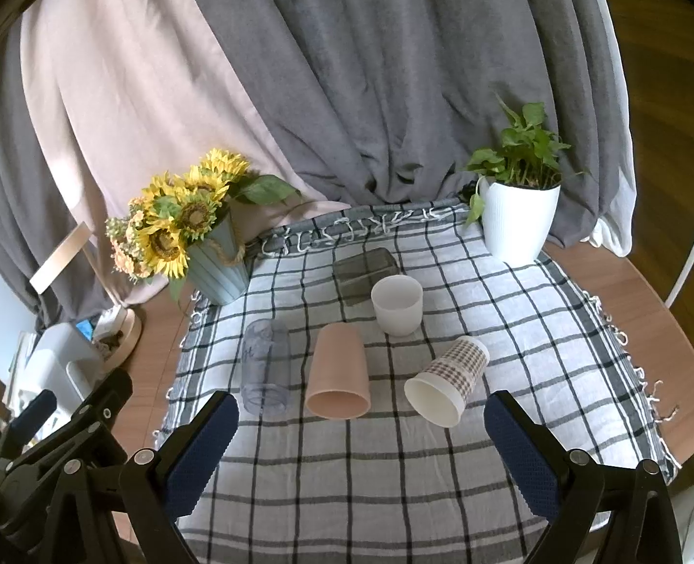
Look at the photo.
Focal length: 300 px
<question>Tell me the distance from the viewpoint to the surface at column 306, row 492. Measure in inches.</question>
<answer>10.7 in.</answer>
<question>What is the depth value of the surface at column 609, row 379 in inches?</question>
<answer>10.4 in.</answer>
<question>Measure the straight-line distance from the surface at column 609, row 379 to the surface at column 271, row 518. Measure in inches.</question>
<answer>17.9 in.</answer>
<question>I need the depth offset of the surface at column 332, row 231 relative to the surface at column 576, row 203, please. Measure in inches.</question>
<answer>7.4 in.</answer>
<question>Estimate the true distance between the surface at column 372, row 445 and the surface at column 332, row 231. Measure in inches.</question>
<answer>16.8 in.</answer>
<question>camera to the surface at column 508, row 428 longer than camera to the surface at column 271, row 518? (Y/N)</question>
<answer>N.</answer>
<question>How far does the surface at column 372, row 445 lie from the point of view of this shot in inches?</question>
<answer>11.9 in.</answer>
